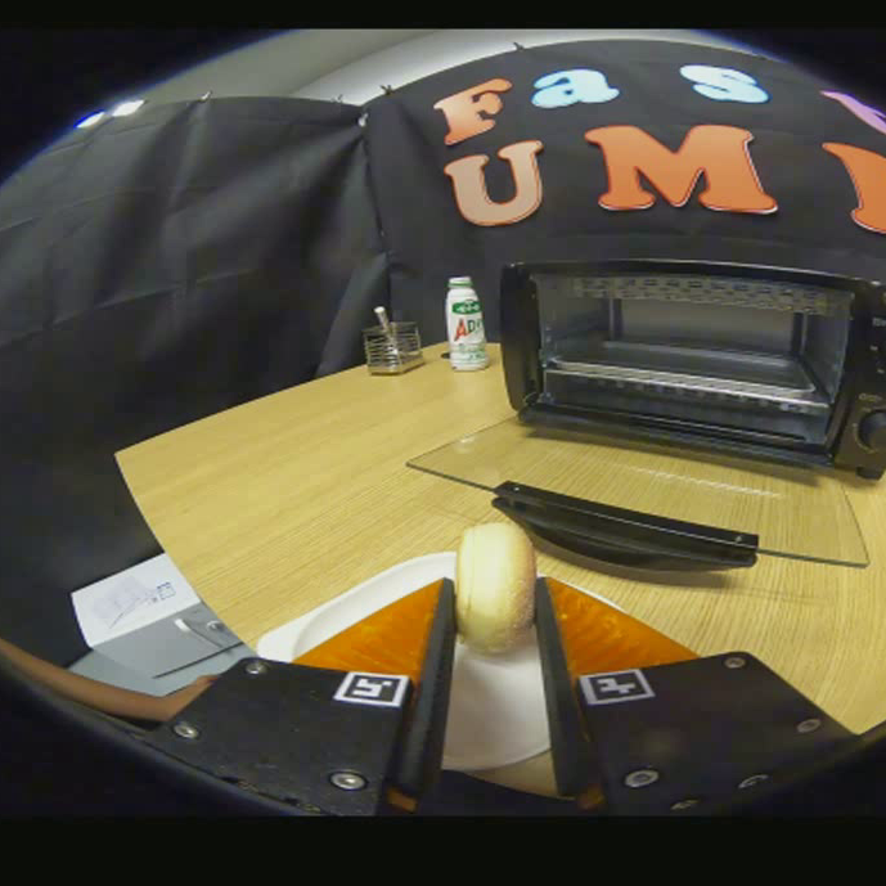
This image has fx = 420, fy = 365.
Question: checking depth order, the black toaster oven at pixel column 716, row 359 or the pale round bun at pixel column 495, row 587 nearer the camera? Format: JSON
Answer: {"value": "pale round bun"}

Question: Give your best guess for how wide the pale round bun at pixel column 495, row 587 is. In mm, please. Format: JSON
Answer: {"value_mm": 26}

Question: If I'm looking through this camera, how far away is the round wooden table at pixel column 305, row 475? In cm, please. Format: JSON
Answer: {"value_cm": 40.9}

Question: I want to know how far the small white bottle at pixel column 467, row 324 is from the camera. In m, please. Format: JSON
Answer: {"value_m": 0.731}

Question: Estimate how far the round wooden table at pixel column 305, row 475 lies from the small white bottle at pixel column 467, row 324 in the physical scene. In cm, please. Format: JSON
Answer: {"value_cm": 45.2}

